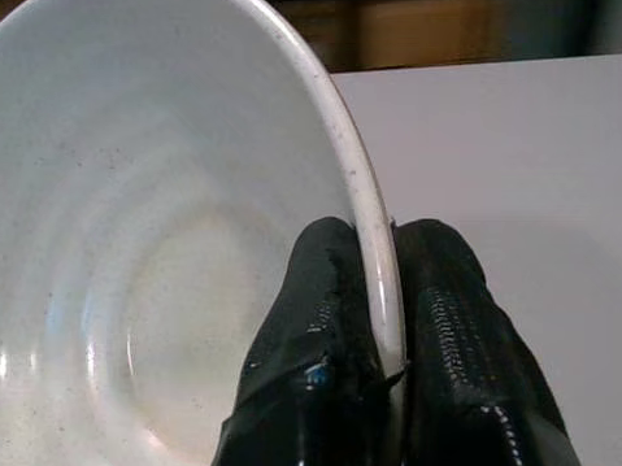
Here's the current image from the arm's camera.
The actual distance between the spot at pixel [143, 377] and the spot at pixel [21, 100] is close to 8.3 centimetres.
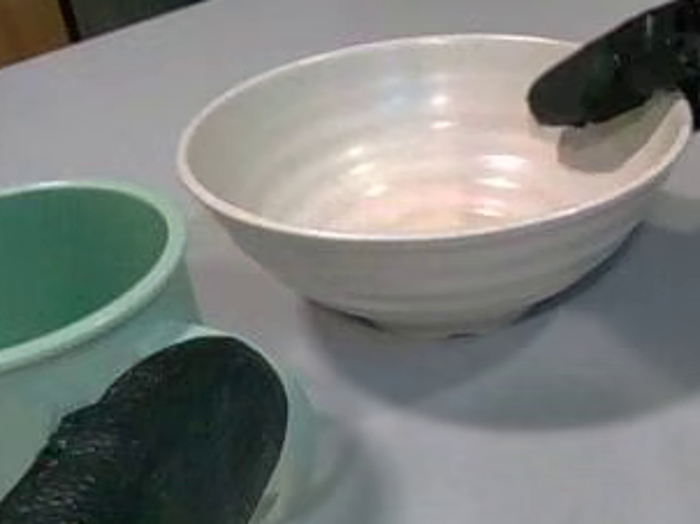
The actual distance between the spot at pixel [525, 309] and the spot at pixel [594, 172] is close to 5.9 centimetres.
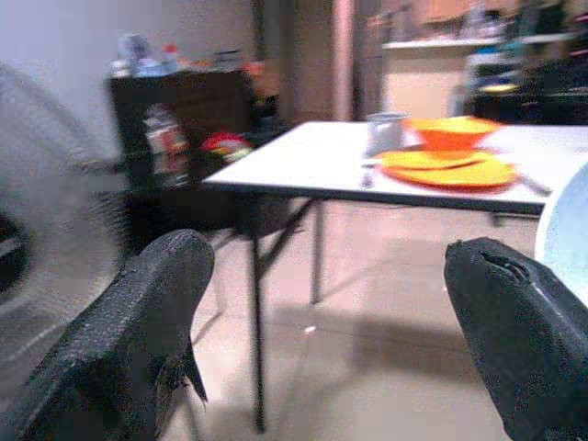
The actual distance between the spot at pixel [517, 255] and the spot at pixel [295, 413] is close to 97.3 centimetres.
